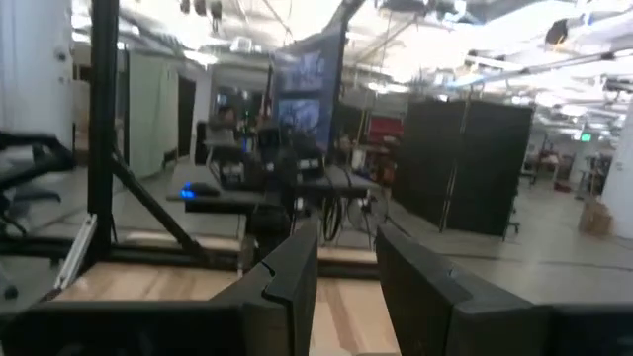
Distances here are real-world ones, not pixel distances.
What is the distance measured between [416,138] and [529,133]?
1366 millimetres

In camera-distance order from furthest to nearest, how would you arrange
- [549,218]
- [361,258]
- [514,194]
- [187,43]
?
[549,218] → [187,43] → [514,194] → [361,258]

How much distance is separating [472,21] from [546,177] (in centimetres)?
268.8

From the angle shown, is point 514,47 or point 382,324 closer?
point 382,324

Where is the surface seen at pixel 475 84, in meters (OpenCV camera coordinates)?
(2.346, -1.438, 4.793)

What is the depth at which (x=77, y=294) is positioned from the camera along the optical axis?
57.2 centimetres

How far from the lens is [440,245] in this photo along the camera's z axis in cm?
364.4

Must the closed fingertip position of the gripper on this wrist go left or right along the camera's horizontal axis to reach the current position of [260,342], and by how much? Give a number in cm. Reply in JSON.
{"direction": "left", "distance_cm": 1.8}

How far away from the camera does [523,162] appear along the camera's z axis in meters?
3.986

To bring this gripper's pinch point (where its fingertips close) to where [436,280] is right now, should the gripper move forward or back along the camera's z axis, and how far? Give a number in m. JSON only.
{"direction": "back", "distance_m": 0.042}

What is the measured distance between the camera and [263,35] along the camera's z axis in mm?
4486

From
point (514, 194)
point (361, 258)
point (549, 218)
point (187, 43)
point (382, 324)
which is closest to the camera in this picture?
point (382, 324)

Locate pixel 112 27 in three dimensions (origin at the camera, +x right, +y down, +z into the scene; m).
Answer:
(-0.399, -0.297, 0.616)

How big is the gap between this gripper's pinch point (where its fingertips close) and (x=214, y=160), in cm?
51.7

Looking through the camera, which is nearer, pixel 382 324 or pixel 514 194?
pixel 382 324

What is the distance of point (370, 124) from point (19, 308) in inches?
182.49

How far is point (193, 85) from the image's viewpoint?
4.553 metres

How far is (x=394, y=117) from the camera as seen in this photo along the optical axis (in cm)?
482.7

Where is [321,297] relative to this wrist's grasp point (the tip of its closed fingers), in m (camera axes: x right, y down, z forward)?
(-0.003, 0.231, 0.578)

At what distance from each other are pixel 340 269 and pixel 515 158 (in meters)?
3.988

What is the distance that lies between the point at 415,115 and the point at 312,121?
382.9 centimetres

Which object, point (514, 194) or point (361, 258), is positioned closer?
point (361, 258)

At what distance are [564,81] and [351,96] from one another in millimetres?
3181

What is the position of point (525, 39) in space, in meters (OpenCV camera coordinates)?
(2.882, -1.970, 4.433)

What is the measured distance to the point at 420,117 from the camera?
452.9 centimetres

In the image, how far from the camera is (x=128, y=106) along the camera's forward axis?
3724 millimetres

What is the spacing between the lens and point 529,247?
13.080 ft
